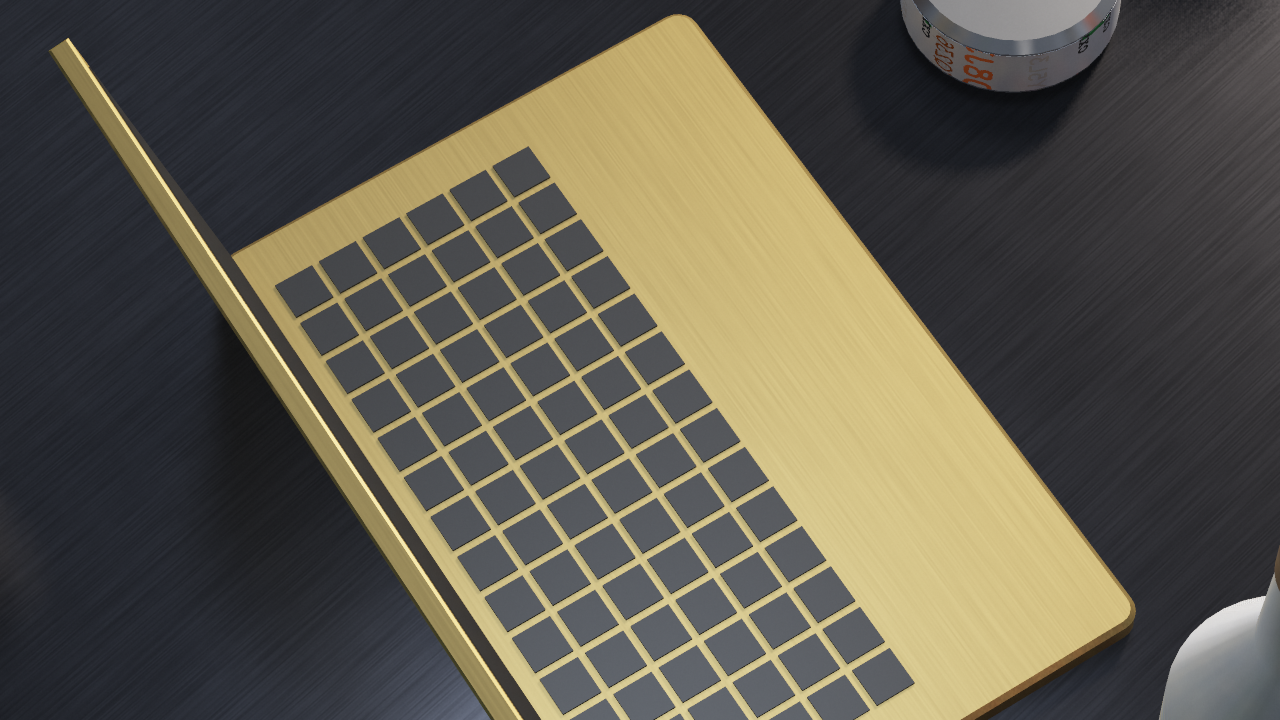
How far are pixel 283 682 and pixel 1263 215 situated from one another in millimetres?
409

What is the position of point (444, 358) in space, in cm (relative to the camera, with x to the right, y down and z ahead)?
(-7.2, -0.1, 151.8)

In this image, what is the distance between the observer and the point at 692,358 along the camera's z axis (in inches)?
59.63

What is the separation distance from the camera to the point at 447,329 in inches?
59.92

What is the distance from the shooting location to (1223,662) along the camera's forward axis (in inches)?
48.26

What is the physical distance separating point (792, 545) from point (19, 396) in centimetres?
29.6

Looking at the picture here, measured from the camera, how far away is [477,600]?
1.471 m

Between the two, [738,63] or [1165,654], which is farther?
[738,63]

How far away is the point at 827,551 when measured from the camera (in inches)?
58.12

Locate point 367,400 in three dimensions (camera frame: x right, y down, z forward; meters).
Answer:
(-0.100, 0.015, 1.509)

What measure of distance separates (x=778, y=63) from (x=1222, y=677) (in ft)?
1.427

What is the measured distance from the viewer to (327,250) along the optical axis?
154.0 centimetres

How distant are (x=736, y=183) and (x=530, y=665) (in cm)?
21.1

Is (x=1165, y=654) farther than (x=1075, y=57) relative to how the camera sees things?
No

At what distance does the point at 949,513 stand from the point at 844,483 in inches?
1.56

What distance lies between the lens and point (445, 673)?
4.827 ft

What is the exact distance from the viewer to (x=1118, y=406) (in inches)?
59.59

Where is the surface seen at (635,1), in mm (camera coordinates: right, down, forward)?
(-2, -140, 1602)

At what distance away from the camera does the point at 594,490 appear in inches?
58.68

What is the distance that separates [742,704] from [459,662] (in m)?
0.211
